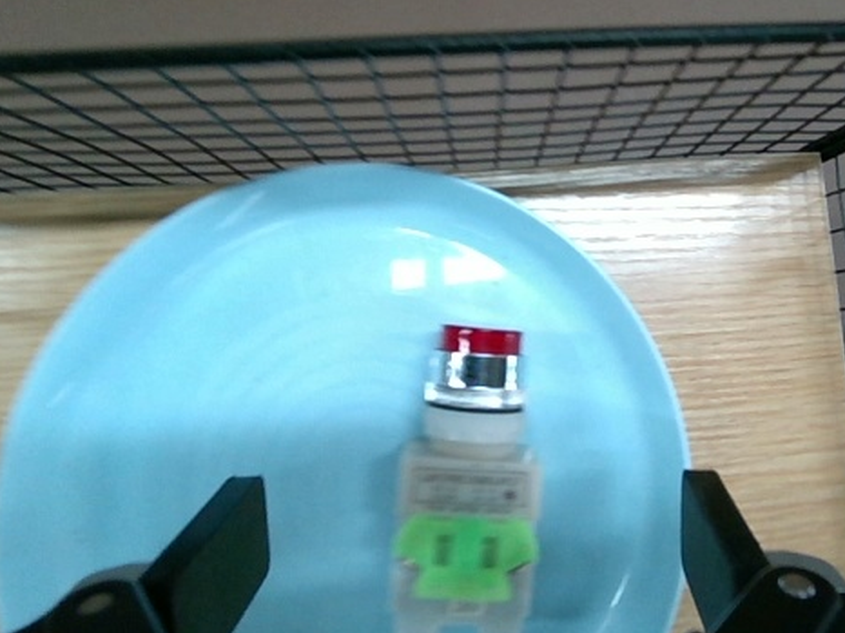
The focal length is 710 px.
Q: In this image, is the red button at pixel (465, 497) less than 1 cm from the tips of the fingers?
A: no
